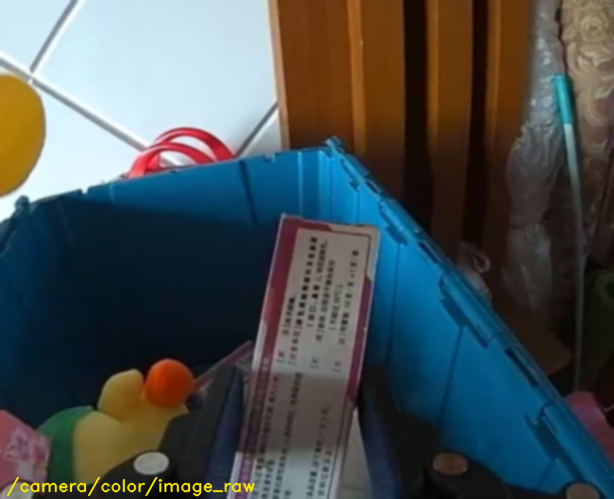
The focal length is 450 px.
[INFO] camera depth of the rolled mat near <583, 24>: 30.3 inches
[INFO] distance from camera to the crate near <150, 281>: 22.3 inches
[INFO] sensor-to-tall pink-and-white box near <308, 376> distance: 4.6 inches
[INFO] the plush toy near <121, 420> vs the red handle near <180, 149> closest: the plush toy
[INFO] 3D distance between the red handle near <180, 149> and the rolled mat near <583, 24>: 34.7 inches
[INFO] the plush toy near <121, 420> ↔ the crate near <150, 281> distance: 12.5 inches
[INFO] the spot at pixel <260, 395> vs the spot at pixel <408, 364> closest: the spot at pixel <260, 395>
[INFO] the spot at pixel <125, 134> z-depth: 29.9 inches
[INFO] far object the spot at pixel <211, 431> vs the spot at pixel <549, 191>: the spot at pixel <549, 191>
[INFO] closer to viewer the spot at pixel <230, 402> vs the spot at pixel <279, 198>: the spot at pixel <230, 402>
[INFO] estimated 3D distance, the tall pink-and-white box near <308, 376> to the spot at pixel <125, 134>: 30.0 inches
